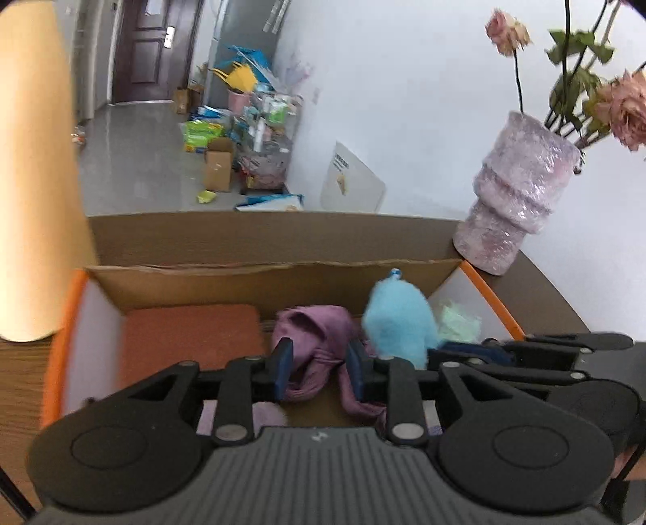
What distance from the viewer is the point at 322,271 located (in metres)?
0.219

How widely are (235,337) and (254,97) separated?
1914mm

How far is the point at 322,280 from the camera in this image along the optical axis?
0.734ft

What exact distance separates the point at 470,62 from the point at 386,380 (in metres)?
0.893

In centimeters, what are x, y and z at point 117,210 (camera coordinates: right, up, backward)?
(-121.9, 35.5, -148.6)

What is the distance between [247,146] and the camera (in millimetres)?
1781

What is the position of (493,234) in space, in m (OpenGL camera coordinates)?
(0.255, 0.052, -0.392)

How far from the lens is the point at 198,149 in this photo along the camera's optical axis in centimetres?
216.6

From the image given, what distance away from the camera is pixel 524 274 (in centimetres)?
46.6

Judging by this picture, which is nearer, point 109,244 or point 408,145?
point 109,244

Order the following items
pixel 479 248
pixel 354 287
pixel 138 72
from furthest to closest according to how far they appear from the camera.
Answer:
1. pixel 138 72
2. pixel 479 248
3. pixel 354 287

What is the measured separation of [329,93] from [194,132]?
4.372 ft

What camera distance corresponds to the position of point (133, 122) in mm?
2562

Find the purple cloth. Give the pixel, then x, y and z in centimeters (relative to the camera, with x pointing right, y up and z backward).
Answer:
[315,335], at (-0.4, -4.3, -19.5)

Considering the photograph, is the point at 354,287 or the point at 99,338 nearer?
the point at 99,338

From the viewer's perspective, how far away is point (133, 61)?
2.689 m

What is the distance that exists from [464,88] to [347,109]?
0.643 m

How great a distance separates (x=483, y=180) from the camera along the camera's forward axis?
1.240ft

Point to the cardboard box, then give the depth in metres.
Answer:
(194, 282), 0.193 metres
